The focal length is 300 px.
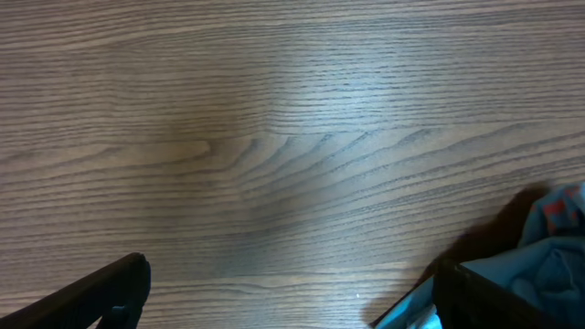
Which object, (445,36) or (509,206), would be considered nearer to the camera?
(445,36)

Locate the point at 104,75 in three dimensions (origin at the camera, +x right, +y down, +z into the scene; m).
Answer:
(-0.153, -0.073, 0.238)

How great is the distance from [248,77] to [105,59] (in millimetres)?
115

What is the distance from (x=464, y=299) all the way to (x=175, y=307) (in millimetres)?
259

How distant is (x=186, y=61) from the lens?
0.781ft

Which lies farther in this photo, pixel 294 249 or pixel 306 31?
pixel 294 249

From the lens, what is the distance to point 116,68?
237mm

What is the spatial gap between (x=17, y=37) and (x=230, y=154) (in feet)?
0.621

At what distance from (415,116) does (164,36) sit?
0.215m

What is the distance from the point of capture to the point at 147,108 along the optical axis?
0.242m

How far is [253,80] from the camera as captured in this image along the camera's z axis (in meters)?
0.242

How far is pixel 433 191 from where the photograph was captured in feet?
0.849

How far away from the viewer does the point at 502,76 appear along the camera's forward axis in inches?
9.72

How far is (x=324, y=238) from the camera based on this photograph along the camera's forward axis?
0.858 ft

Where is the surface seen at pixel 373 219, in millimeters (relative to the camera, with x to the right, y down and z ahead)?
(70, 48, 261)

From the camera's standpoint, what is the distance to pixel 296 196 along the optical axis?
256 mm

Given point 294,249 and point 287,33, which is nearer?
point 287,33
